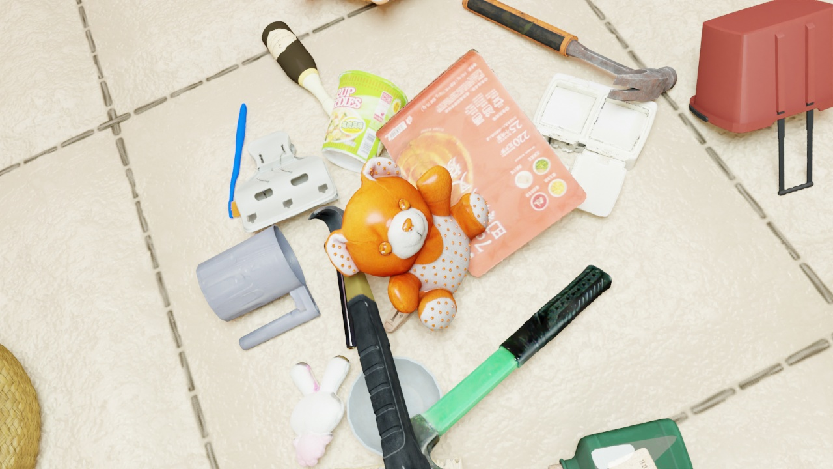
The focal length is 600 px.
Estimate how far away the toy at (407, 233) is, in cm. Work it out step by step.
Endpoints: (449, 173), (388, 295)
True size ~ 14.5 cm
Size in pixels = sqrt((449 - 388)**2 + (295 - 173)**2) = 136 px
Distance from the camera = focal length * true size / size in pixels = 600 * 14.5 / 136 = 64.0 cm
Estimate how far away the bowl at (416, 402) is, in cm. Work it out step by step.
Endpoints: (356, 437), (425, 368)
True size ~ 10.9 cm
Size in pixels = sqrt((425 - 356)**2 + (437 - 368)**2) = 98 px
Distance from the camera = focal length * true size / size in pixels = 600 * 10.9 / 98 = 66.7 cm
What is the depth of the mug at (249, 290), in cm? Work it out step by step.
Endpoints: (234, 245), (279, 335)
True size ~ 12.1 cm
Size in pixels = sqrt((279 - 234)**2 + (335 - 245)**2) = 101 px
Distance from the camera = focal length * true size / size in pixels = 600 * 12.1 / 101 = 71.9 cm
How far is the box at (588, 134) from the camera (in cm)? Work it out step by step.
Endpoints: (648, 101), (602, 216)
True size ~ 15.7 cm
Size in pixels = sqrt((648 - 602)**2 + (216 - 101)**2) = 124 px
Distance from the camera = focal length * true size / size in pixels = 600 * 15.7 / 124 = 76.0 cm
